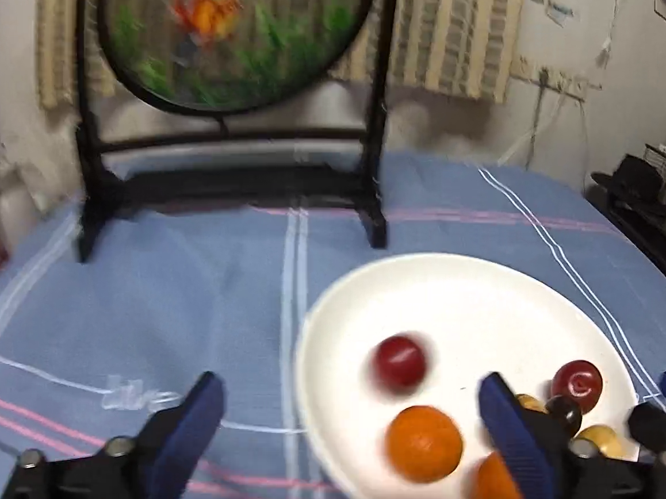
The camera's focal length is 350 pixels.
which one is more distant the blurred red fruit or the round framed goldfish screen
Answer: round framed goldfish screen
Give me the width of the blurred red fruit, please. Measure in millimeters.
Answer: 35
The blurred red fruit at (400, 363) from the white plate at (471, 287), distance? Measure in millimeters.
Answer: 134
